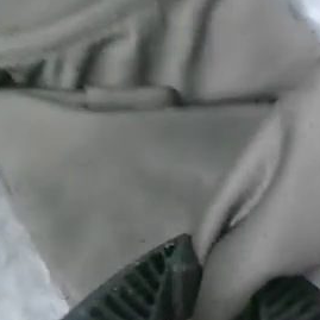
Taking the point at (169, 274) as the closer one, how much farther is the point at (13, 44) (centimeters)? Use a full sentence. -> The camera's distance to the point at (13, 44) is greater than its distance to the point at (169, 274) by 4.7 cm.
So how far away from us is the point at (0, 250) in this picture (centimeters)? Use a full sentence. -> Along the camera's viewing axis, the point at (0, 250) is 19.0 cm out.
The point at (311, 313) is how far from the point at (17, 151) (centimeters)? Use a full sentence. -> The 3D distance between the point at (17, 151) and the point at (311, 313) comes to 10.4 cm.
